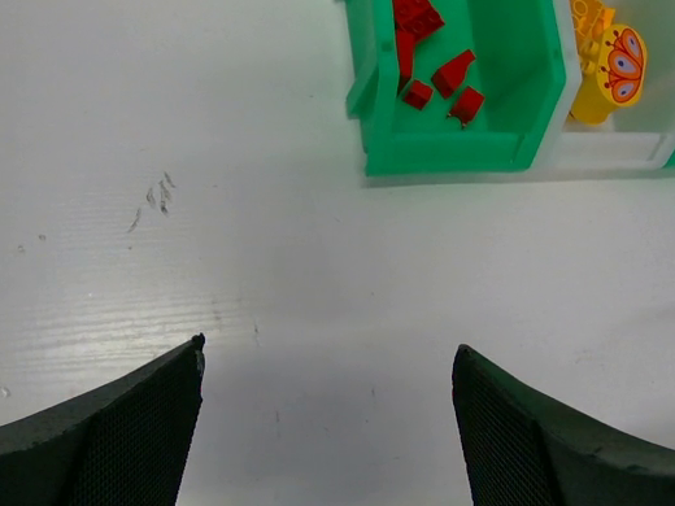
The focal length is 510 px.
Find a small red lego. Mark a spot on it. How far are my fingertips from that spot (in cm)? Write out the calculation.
Where the fingertips would meet: at (325, 351), depth ≈ 14.9 cm
Small red lego: at (449, 77), depth ≈ 36.2 cm
Forward = object depth − fingertip depth = 36.2 − 14.9 = 21.3 cm
Right of the fingertips ≈ 8.0 cm
Down from the fingertips ≈ -17.1 cm
Total distance = √(forward² + right² + down²) = √(21.3² + 8.0² + (-17.1)²) = 28.5 cm
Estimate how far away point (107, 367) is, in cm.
29.6
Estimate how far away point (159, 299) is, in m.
0.308
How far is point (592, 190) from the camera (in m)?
0.402
